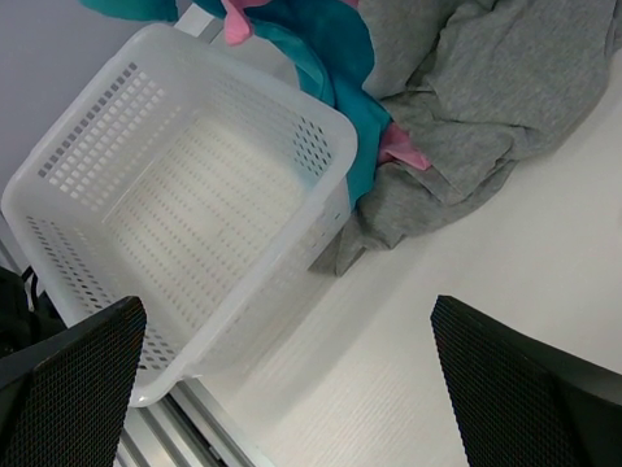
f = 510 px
Measured from the camera, point [56, 191] is 22.0 inches away.
In this photo, of point [564, 123] and point [138, 289], the more distant one is point [138, 289].
Along the camera's viewing axis, point [308, 77] is 20.4 inches out.
The real-world distance between point [138, 289] and point [330, 103] is approximately 10.8 inches.
From point [56, 191] to point [564, 123] it is 19.9 inches.
Comparing how far point [330, 103] and point [559, 262] are from the camera, the farther is point [330, 103].
The range from the camera to point [485, 30] is 15.4 inches.
